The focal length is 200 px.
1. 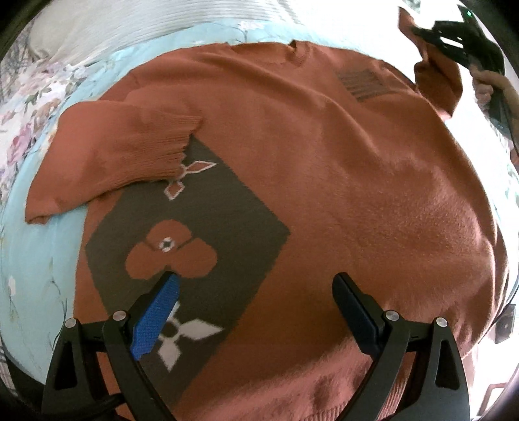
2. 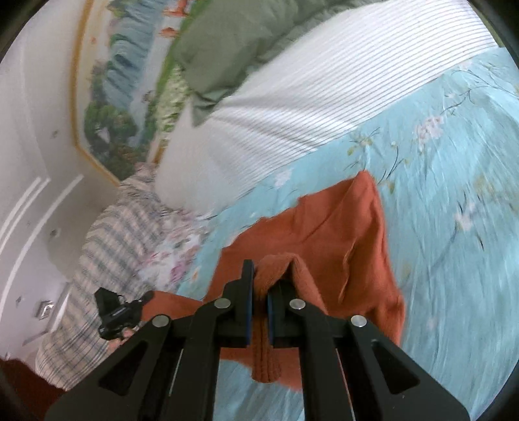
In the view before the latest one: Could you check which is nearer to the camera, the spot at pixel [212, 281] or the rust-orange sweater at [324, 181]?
The spot at pixel [212, 281] is in front.
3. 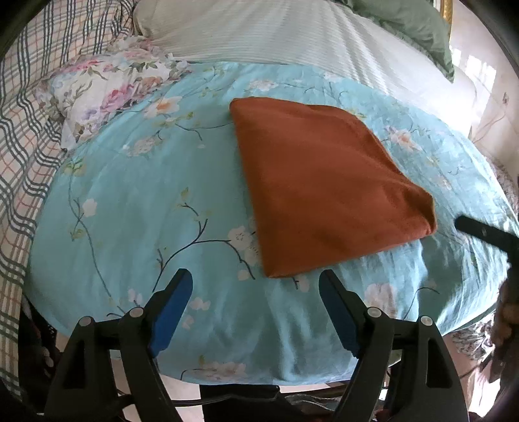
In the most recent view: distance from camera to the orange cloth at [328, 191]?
The orange cloth at [328, 191] sits about 19.3 centimeters away.
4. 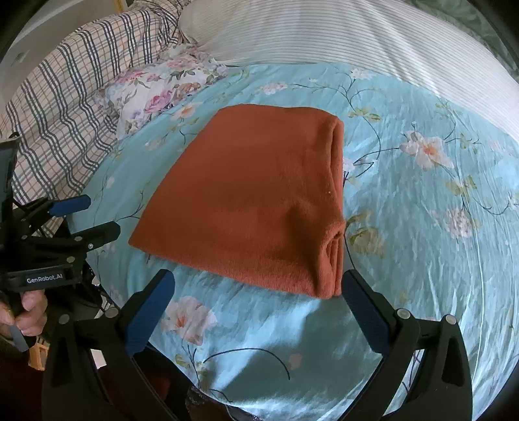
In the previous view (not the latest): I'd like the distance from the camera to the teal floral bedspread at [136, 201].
It's about 21.3 centimeters away.
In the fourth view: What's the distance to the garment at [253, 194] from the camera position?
It's roughly 20.0 centimeters from the lens.
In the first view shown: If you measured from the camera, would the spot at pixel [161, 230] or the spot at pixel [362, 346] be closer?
Closer: the spot at pixel [362, 346]
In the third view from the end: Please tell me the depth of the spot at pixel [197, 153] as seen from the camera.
Somewhere near 62.4 centimeters.
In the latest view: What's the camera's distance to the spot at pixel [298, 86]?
39.4 centimeters or so.
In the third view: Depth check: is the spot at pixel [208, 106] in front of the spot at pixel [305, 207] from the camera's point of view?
No
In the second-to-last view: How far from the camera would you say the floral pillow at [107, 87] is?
Estimated at 29.3 centimeters.
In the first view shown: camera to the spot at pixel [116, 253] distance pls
Roughly 13.0 centimeters.
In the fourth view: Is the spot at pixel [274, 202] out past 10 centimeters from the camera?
Yes
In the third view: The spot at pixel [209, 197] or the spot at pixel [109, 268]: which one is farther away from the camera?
Looks like the spot at pixel [209, 197].
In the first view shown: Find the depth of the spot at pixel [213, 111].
Close to 19.4 centimeters.
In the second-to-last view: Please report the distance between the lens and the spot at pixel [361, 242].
16.6 centimeters from the camera.
